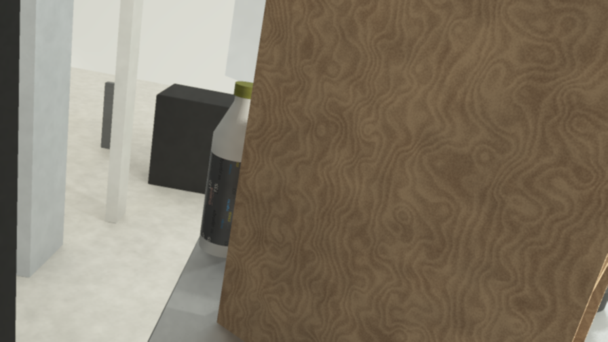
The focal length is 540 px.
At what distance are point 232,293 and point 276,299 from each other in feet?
0.17

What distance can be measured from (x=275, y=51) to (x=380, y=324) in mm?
221

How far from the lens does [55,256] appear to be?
6.400 ft

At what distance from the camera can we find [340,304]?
1.379 feet

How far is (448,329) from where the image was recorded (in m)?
0.37

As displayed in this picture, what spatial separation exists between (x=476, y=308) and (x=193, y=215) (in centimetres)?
221.7

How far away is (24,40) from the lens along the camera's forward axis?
155.3 centimetres

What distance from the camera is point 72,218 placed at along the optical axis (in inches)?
88.46

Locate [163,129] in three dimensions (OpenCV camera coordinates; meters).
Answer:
(-0.681, -0.199, 2.630)

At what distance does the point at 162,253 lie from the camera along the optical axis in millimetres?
2109

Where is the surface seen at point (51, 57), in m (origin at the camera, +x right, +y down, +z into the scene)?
(-0.775, -0.348, 1.667)

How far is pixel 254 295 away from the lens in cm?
47.5

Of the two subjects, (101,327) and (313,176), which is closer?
(313,176)

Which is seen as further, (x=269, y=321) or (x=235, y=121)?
(x=235, y=121)

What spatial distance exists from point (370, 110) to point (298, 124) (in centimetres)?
6.4

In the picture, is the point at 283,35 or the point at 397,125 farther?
the point at 283,35

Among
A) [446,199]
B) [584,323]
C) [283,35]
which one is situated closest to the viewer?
[446,199]

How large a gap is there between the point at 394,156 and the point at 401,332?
0.13 m

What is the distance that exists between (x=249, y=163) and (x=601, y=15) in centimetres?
27.4

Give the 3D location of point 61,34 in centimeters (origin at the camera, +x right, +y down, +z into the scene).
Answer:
(-76.1, -42.9, 170.6)

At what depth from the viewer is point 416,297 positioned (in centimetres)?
37.9

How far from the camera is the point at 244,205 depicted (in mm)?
466

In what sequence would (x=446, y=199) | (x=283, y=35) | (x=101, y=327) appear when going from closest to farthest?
(x=446, y=199) < (x=283, y=35) < (x=101, y=327)
